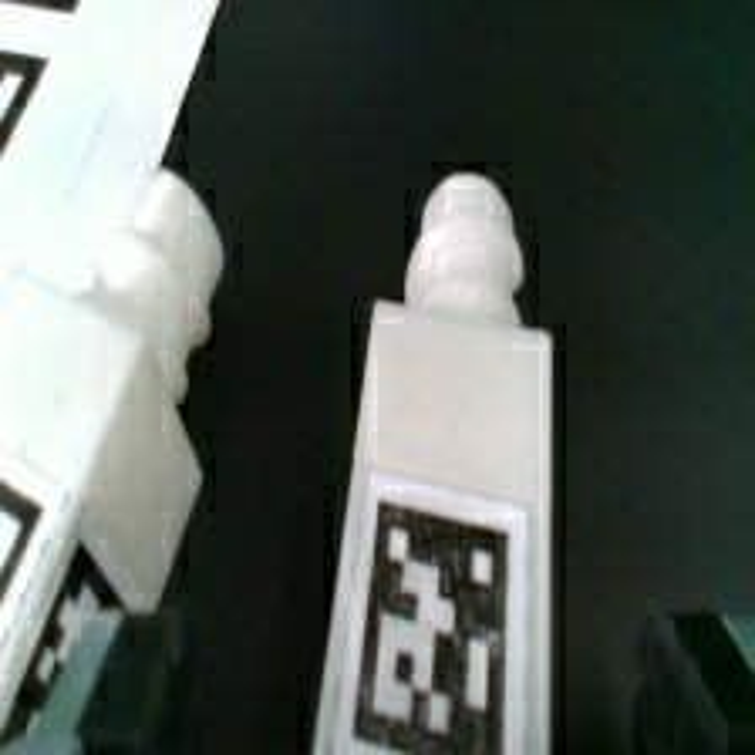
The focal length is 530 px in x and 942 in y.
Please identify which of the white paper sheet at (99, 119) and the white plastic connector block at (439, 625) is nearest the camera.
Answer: the white plastic connector block
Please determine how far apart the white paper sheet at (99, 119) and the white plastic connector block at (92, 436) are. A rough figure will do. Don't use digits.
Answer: ninety-four millimetres
